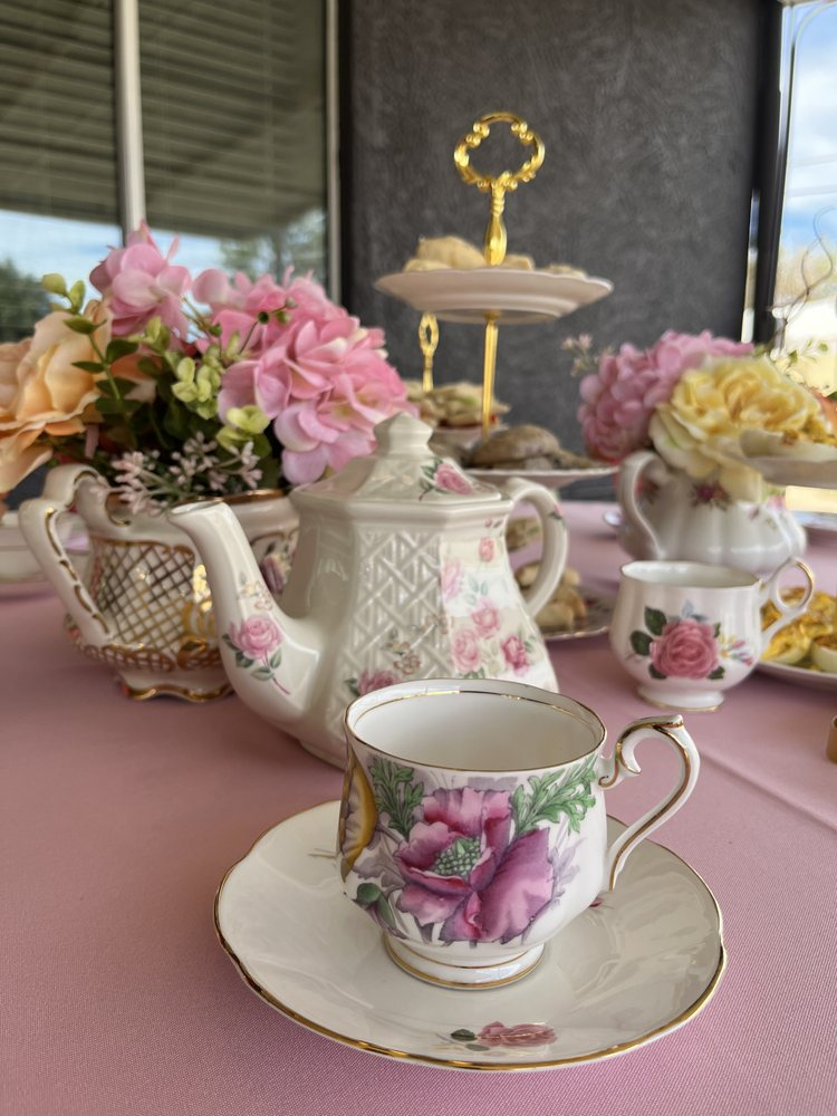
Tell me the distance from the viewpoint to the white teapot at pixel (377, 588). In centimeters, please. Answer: Approximately 55.7 centimetres
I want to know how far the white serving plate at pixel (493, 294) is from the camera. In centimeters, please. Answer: Approximately 81.3 centimetres
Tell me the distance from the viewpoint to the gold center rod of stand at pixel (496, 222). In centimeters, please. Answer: Approximately 89.8 centimetres
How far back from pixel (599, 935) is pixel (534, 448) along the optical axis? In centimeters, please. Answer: Approximately 47.5 centimetres
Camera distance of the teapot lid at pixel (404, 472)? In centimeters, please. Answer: Approximately 57.0 centimetres
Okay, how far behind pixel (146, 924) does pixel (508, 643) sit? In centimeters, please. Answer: Approximately 12.1 centimetres
